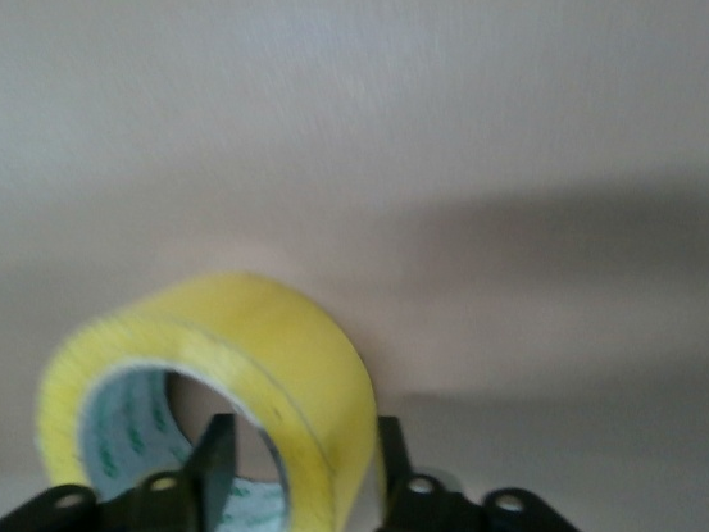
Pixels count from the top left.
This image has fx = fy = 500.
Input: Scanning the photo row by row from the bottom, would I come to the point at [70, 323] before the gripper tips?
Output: no
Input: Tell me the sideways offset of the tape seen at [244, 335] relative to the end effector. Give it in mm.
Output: left by 18
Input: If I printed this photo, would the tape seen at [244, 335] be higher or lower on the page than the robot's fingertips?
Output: higher
